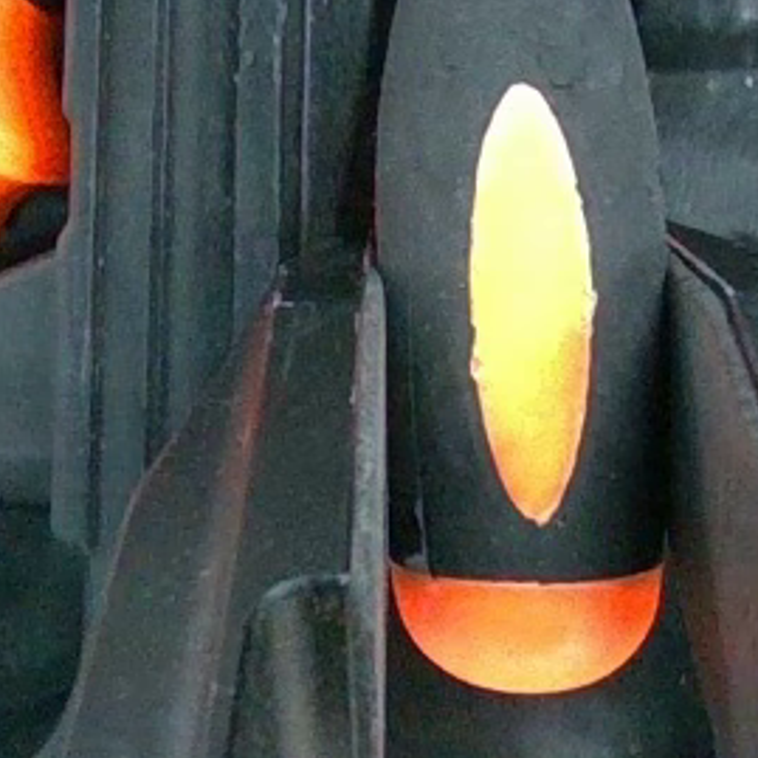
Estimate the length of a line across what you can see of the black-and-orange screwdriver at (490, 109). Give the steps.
True size ≈ 2.0 cm
Edge pixels: (381, 109), (649, 109)
Apparent size = 649 - 381 = 268 px
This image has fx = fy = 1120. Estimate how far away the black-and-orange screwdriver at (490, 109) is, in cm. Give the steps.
Distance from the camera = focal length * true size / apparent size = 1120 * 2.0 / 268 = 8.4 cm
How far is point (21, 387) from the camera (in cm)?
10.0
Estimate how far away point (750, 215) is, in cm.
10.2
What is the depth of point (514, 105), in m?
0.078
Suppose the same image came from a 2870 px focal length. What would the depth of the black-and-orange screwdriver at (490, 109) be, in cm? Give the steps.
Distance from the camera = focal length * true size / apparent size = 2870 * 2.0 / 268 = 21.4 cm
